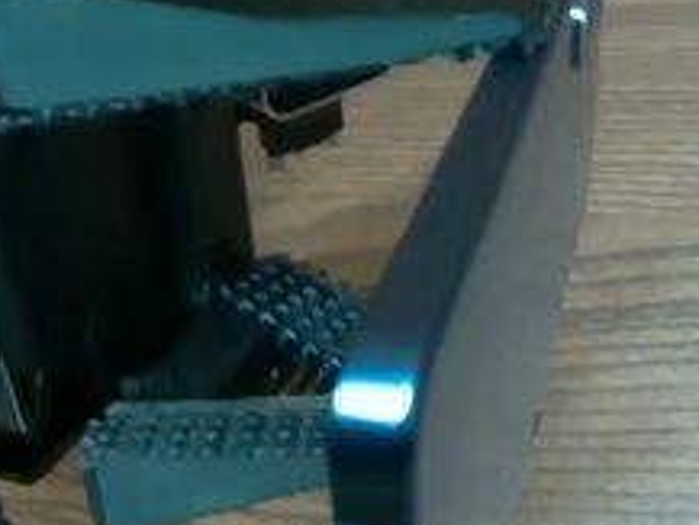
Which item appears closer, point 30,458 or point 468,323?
point 468,323

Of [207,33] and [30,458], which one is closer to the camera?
[207,33]

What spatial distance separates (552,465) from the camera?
368 mm

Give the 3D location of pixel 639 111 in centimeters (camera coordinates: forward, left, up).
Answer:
(40.0, -11.5, 6.0)

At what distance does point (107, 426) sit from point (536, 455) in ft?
0.681

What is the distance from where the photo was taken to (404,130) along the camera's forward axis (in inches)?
17.23

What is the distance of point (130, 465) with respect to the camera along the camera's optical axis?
0.629 ft

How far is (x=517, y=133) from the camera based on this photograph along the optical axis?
0.425ft

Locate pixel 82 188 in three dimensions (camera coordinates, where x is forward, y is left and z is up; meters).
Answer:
(0.186, 0.045, 0.013)

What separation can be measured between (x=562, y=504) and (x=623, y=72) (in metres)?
0.171

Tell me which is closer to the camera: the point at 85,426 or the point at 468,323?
the point at 468,323

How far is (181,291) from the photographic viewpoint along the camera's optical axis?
0.720 ft

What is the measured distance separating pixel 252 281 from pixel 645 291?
0.634ft

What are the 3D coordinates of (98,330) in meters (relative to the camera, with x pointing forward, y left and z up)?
(0.198, 0.045, -0.012)

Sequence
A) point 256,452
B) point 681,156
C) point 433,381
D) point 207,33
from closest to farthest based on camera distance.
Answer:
point 433,381
point 207,33
point 256,452
point 681,156

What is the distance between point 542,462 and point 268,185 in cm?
16.8

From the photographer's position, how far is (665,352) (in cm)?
36.6

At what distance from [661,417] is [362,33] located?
0.254 metres

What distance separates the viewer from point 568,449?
367 mm

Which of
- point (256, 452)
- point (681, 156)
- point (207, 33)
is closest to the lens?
point (207, 33)

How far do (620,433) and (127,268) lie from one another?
218 mm

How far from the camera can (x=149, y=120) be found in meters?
0.199

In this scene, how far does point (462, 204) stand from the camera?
0.380 ft
